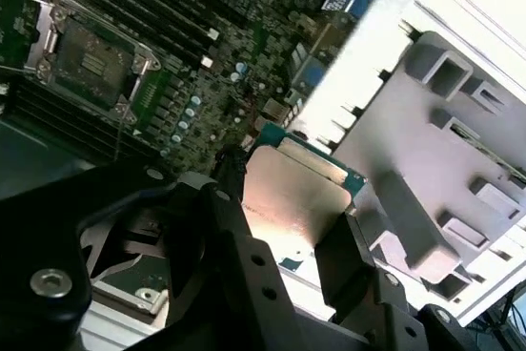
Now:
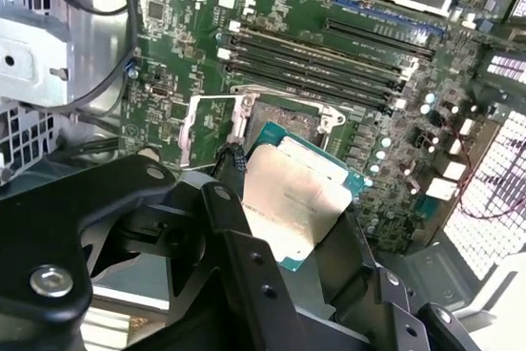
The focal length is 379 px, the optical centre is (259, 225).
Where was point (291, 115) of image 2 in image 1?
[105, 45]
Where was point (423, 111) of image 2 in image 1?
[233, 79]
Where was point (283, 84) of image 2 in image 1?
[100, 9]
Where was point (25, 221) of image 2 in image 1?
on the gripper
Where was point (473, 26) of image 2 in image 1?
out of view
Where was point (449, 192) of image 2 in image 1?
hidden
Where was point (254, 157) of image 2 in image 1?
moved
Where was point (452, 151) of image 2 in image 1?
[254, 126]
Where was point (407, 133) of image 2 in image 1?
[221, 99]
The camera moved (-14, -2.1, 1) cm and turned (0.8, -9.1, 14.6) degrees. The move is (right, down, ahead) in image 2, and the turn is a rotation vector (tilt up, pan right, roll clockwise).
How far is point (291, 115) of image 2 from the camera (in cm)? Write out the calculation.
In image 1: (105, 45)
Lens distortion: small
Corrected for the turn = (105, 45) rotated by (-0.8, 9.1, -14.6) degrees = (135, 96)
Shift in x = 135 - 291 = -156 px
Pixels from centre = 135 - 259 = -124 px
Depth = (focal length * move right - pixels from centre * move ahead) / shift = (379 * (-14) - (-124) * 1) / (-156) = (-5306 - (-124)) / (-156) = -5182 / (-156) = 33.2 cm
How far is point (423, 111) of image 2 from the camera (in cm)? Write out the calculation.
In image 1: (233, 79)
Lens distortion: small
Corrected for the turn = (233, 79) rotated by (-0.8, 9.1, -14.6) degrees = (258, 89)
Shift in x = 258 - 423 = -165 px
Pixels from centre = 258 - 259 = -1 px
Depth = (focal length * move right - pixels from centre * move ahead) / shift = (379 * (-14) - (-1) * 1) / (-165) = (-5306 - (-1)) / (-165) = -5305 / (-165) = 32.2 cm
